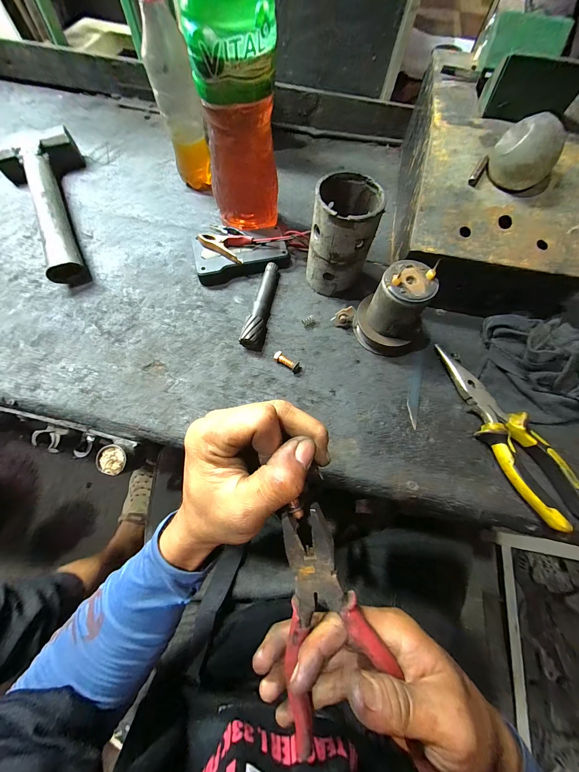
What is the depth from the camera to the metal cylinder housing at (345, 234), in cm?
31.2
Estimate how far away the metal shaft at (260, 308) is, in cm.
33.2
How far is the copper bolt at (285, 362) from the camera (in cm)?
30.8
